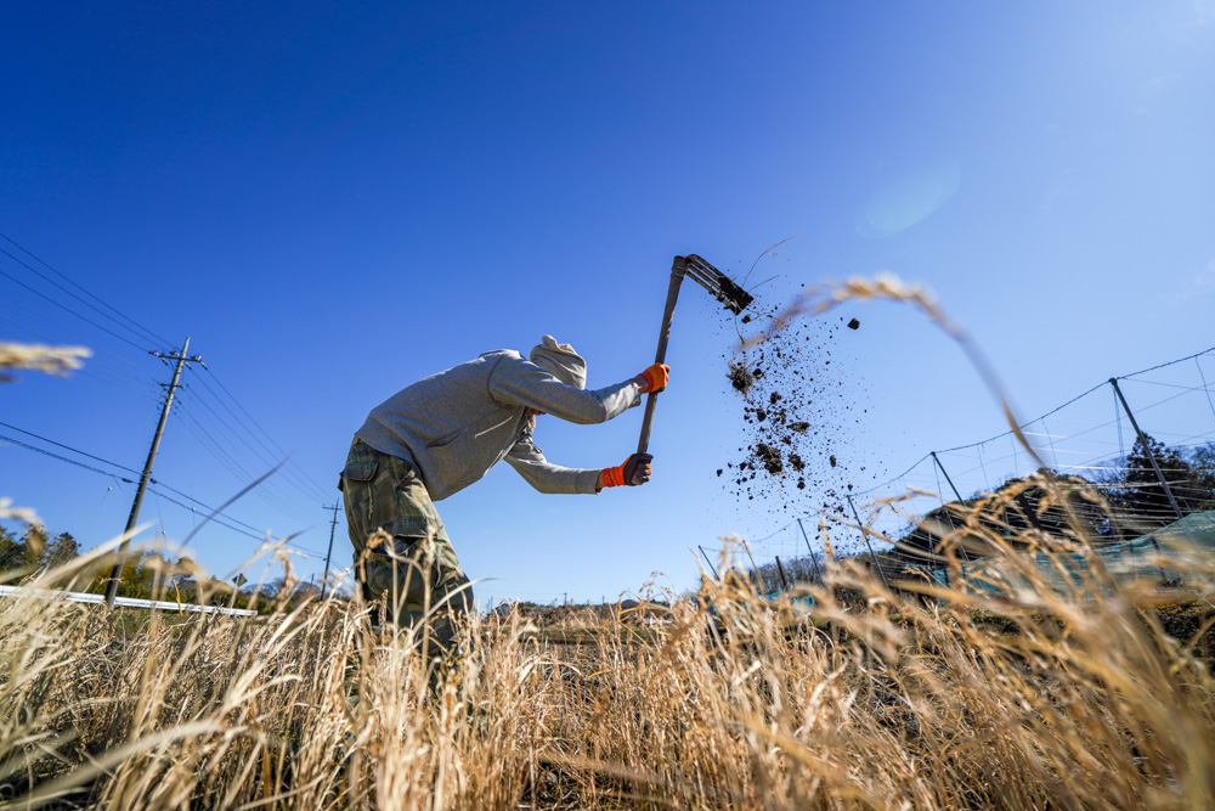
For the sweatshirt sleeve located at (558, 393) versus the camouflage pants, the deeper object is the sweatshirt sleeve.
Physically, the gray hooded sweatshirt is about 3 ft in length.
